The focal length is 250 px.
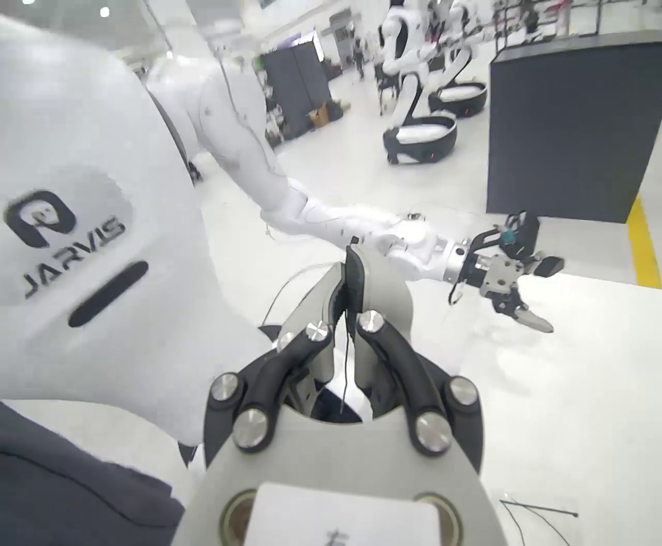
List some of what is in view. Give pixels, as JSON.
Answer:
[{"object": "spare tie", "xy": [537, 509]}, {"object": "black zip tie", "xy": [346, 363]}]

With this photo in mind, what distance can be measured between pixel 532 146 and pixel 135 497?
6.916 feet

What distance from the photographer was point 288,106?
374.7 centimetres

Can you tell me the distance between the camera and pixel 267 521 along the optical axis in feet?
0.138

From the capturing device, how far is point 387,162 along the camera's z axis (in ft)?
9.097

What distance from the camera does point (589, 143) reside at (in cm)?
122.3

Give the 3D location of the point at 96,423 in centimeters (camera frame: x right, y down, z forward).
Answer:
(-148.2, 98.5, 130.8)

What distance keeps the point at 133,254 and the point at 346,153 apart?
11.057 feet

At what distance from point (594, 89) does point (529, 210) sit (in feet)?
2.362

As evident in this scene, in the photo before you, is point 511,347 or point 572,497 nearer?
point 572,497

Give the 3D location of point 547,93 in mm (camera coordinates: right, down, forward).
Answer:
(1007, -818, 1170)

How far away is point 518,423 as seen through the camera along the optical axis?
36.1 centimetres

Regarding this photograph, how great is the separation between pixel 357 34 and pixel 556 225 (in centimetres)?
533.0

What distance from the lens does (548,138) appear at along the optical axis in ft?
4.266

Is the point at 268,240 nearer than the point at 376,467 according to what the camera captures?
No

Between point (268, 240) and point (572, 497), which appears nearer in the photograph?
point (572, 497)

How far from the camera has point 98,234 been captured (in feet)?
0.524

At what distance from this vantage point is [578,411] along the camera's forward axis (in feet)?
1.139
